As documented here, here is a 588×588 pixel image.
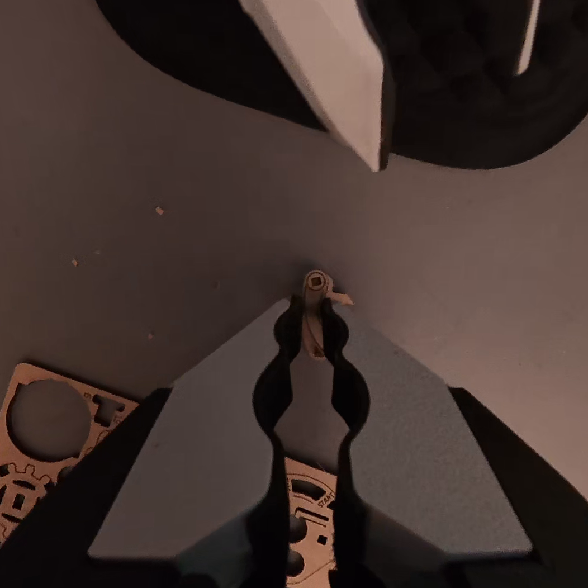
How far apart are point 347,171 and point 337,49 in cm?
7.3

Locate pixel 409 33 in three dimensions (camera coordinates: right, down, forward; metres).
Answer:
(0.038, -0.082, 0.151)

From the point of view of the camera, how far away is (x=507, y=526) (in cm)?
6.2

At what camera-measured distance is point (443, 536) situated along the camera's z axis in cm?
6.2

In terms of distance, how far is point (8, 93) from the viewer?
0.177 metres

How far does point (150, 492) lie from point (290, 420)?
10.1cm

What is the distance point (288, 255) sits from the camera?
0.560 feet

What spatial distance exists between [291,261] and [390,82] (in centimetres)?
7.8

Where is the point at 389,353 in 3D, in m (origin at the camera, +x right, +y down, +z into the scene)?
(0.023, 0.014, 0.104)

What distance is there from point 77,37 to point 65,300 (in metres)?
0.094

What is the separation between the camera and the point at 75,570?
0.061m

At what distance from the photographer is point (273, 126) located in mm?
172

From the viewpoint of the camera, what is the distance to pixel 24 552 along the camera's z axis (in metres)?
0.063

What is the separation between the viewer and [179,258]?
17.3cm

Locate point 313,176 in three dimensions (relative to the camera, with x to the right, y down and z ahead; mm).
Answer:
(8, -42, 171)

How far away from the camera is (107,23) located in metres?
0.176
